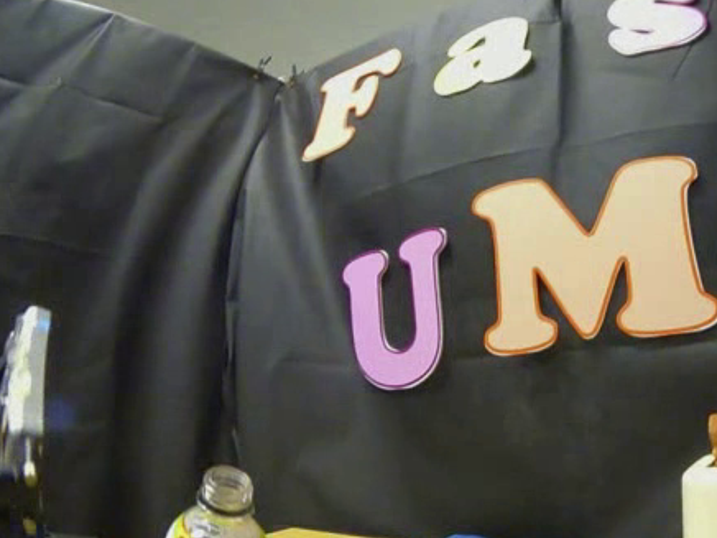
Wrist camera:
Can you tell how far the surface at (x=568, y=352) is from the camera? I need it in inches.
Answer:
29.0 in
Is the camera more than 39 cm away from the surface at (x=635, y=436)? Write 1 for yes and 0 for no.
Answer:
1
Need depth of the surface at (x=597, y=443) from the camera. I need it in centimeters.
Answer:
66.6 cm
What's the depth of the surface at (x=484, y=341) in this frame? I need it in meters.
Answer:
0.836 m
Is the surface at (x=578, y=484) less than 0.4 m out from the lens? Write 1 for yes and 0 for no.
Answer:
0
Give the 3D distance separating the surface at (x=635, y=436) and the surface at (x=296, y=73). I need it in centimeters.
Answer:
169.9 cm
